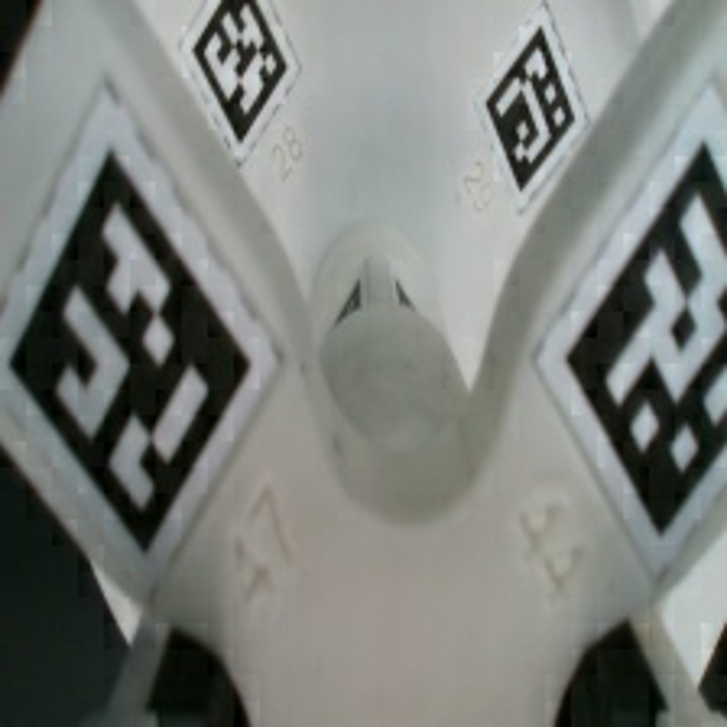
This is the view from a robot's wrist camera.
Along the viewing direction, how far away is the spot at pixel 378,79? Roughly 148 mm.
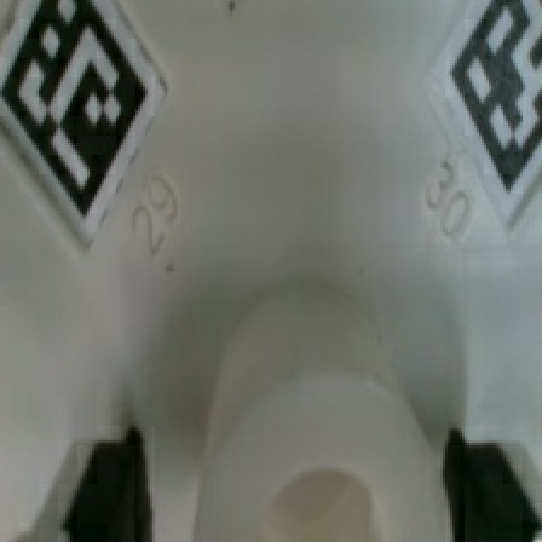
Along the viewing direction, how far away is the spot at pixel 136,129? Roughly 80 mm.
